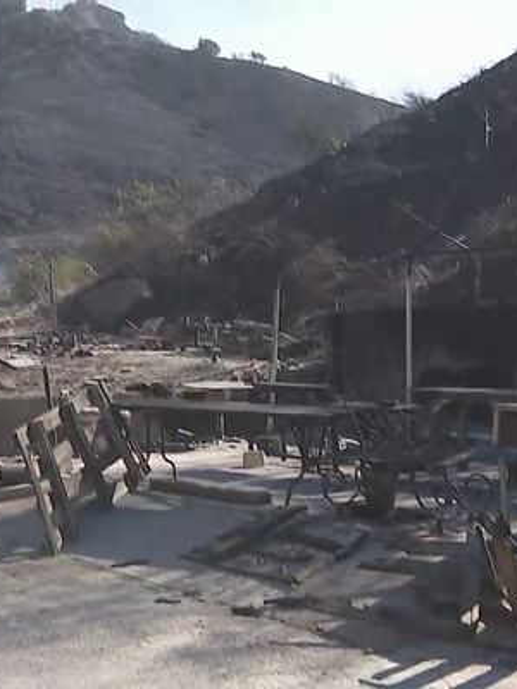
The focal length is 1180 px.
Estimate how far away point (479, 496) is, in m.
8.92
